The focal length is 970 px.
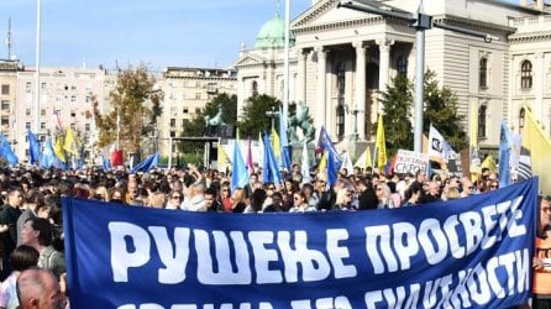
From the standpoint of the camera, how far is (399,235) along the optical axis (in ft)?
22.1

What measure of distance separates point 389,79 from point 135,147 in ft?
67.4

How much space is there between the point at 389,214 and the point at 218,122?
6292 centimetres

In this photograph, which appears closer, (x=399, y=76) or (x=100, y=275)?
(x=100, y=275)

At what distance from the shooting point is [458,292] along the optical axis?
23.4ft

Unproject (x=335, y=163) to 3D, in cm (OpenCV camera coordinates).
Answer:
(184, 28, 2966)

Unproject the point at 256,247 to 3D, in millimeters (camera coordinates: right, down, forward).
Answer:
(-110, 560, 5913)

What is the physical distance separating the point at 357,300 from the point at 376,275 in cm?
23

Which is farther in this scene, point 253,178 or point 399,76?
point 399,76

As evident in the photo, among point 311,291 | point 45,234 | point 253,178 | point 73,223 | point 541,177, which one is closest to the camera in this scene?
point 73,223

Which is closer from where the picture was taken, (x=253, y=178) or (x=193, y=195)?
(x=193, y=195)

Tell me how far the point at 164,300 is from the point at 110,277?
1.25 ft

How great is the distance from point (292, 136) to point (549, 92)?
34.5 meters

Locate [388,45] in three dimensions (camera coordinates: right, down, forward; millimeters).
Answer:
(8948, -8663, 76102)

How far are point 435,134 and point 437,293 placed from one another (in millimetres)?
20123

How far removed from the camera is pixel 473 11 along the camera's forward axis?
77527 millimetres

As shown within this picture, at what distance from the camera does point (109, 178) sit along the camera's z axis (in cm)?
2209

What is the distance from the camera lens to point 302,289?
241 inches

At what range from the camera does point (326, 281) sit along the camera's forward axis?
247 inches

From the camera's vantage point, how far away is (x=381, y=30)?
2999 inches

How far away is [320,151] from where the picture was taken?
3637cm

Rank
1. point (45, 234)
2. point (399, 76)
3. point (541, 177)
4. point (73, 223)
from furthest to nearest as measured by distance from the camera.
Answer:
1. point (399, 76)
2. point (541, 177)
3. point (45, 234)
4. point (73, 223)

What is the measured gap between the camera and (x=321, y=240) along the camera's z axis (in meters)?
6.27
